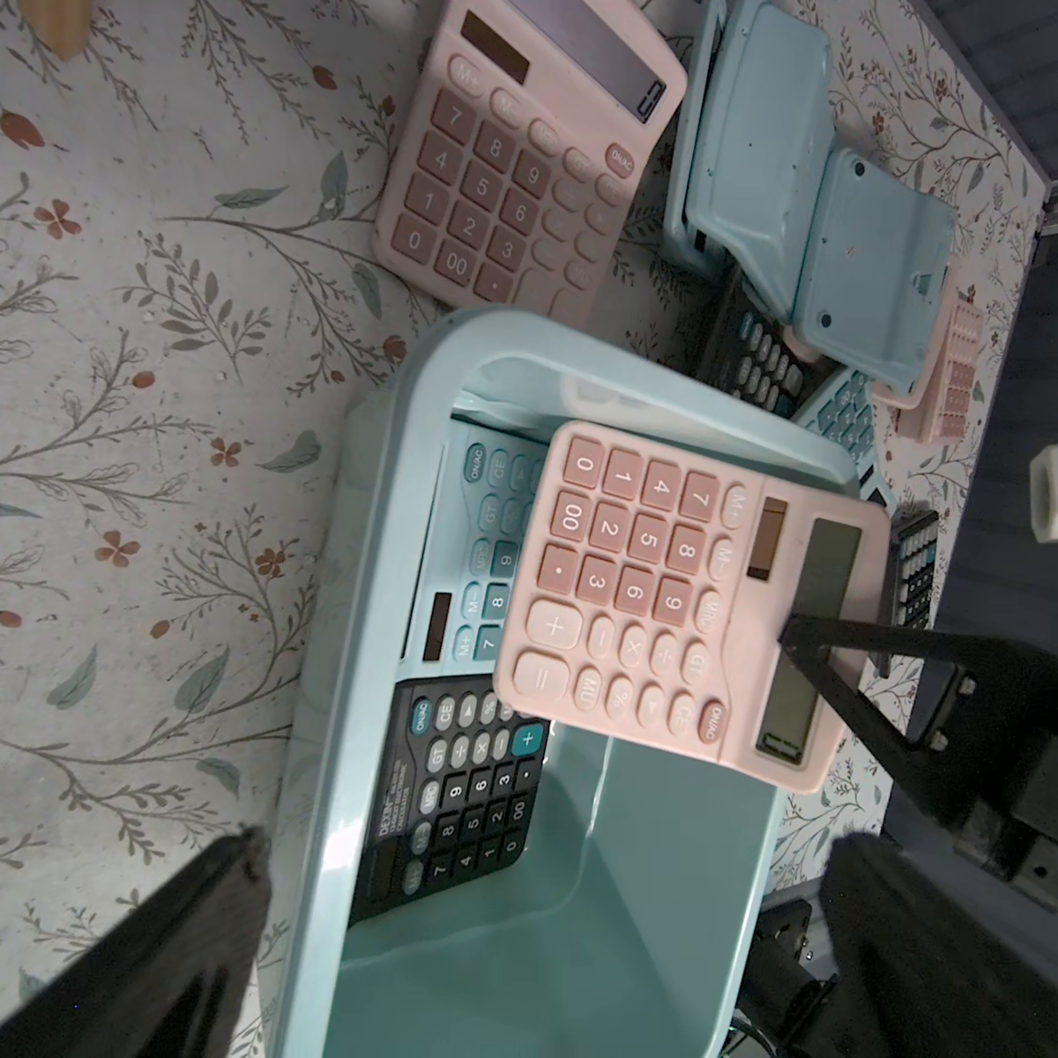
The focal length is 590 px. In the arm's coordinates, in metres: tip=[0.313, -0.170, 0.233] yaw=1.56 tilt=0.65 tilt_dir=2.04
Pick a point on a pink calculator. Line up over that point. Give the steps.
Pink calculator: pixel (645, 588)
Going straight down, the gripper lands at: (383, 692)
Offset right in the image ≈ 0.120 m
Offset up in the image ≈ -0.001 m
Image right, in the arm's axes = (cos(yaw), sin(yaw)) = (cos(1.56), sin(1.56)) = (0.011, 1.000)
Image up, in the arm's axes = (-sin(yaw), cos(yaw)) = (-1.000, 0.011)
Move = offset right · image right + offset up · image up = 0.120 · (0.011, 1.000) + (-0.001) · (-1.000, 0.011) = (0.002, 0.120) m
Target = tip + move = (0.313, -0.170) + (0.002, 0.120) = (0.315, -0.050) m
Length of the move = √(0.002² + 0.120²) = 0.120 m
Lined up before moving (within 0.02 m)? 0.120 ≥ 0.02, so no
